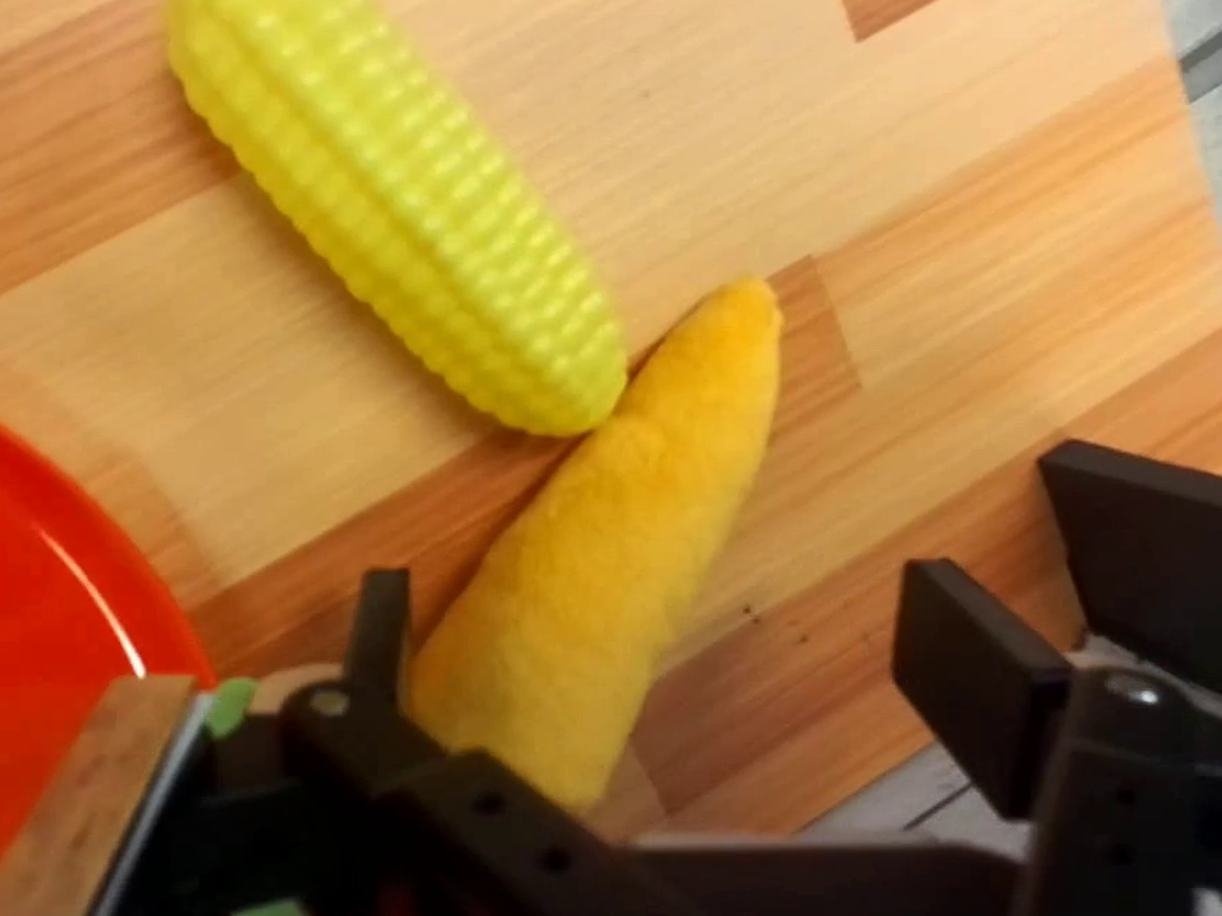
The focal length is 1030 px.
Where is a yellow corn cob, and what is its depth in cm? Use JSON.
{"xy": [361, 144], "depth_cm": 14.2}
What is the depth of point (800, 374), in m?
0.195
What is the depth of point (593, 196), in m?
0.181
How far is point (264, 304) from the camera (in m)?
0.172
